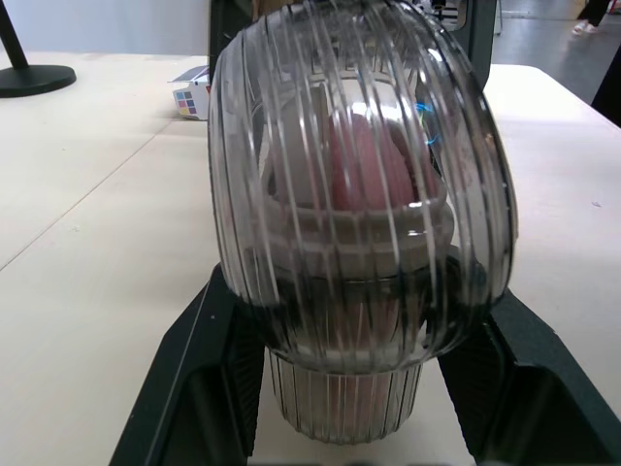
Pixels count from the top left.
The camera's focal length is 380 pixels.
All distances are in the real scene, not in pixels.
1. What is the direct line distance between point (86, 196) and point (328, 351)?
22.9 cm
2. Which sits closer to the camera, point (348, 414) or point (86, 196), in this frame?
point (348, 414)
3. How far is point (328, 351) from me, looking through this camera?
6.3 cm
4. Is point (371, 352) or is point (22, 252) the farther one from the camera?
point (22, 252)
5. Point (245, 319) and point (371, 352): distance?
2.3 cm
